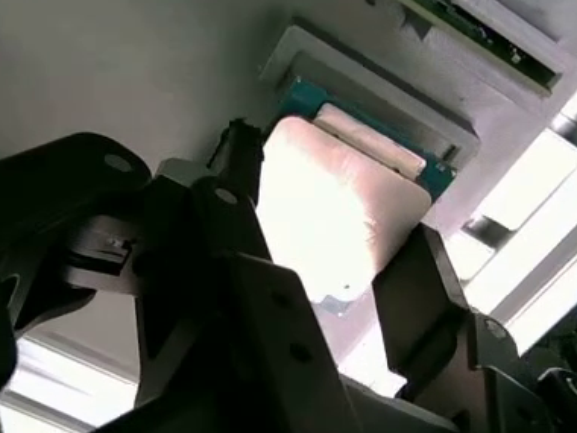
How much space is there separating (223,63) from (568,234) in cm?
11.9

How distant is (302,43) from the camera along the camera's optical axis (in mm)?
146

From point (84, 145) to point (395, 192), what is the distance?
0.240ft

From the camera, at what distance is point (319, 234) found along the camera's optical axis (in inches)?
5.96

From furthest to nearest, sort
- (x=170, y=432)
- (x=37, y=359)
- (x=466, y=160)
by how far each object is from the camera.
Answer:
(x=37, y=359) > (x=466, y=160) > (x=170, y=432)

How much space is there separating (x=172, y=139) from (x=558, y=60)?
0.332 ft

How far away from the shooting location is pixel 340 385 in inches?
3.13

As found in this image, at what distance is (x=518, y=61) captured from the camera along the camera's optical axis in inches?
5.34

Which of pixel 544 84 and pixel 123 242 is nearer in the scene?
pixel 123 242

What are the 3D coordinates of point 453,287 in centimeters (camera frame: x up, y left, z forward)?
(-1.6, -3.7, 13.5)

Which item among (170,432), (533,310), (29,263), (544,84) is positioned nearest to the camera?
(170,432)

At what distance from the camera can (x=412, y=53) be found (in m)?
0.157

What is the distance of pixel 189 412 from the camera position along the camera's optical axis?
0.074 meters

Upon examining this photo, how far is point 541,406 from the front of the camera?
0.098 meters

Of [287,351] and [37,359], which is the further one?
[37,359]

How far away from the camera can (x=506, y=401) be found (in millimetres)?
94

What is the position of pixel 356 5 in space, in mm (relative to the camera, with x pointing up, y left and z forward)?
(53, -17, 152)

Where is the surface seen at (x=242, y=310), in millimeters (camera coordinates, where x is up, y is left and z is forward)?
(-13, 6, 84)

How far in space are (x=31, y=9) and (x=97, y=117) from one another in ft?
0.104

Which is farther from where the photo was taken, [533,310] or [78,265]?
[533,310]

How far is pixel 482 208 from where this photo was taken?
7.33 inches

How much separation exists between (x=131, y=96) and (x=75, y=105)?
17 mm

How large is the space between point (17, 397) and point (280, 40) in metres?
0.183
